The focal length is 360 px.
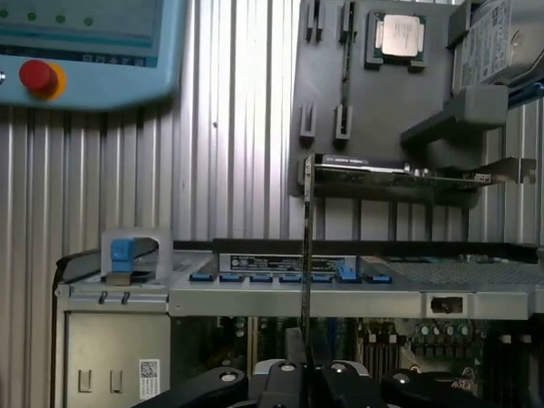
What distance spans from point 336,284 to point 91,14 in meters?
0.358

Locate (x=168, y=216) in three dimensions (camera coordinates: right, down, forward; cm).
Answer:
(-11.4, 1.3, 39.2)

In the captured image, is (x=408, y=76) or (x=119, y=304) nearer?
(x=119, y=304)

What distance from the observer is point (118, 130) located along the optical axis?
39.5 centimetres

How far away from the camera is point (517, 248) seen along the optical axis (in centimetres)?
35.9

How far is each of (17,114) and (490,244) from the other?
0.536 meters

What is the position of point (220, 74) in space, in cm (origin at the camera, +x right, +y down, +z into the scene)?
(-5.7, -14.3, 39.5)

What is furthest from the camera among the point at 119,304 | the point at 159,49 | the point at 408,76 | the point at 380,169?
the point at 408,76

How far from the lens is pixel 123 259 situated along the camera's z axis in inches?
9.04

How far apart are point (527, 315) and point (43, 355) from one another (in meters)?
0.452

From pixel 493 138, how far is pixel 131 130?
40.3cm

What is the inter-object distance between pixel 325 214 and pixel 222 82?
0.185m

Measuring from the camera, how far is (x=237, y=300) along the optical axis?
0.724 ft

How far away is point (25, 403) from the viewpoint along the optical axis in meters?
0.384

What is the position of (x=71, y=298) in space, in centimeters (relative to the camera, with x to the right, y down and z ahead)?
(-12.6, 5.9, 22.3)

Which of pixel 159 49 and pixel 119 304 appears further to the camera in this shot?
pixel 159 49

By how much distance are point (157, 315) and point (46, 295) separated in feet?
0.787

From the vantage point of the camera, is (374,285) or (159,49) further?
(159,49)

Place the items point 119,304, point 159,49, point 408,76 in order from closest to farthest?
point 119,304 → point 159,49 → point 408,76

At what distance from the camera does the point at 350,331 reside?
37.0cm

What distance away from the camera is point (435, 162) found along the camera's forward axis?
38.1 cm

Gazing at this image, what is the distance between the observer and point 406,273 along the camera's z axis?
28.4 cm

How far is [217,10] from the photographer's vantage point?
39.6 centimetres
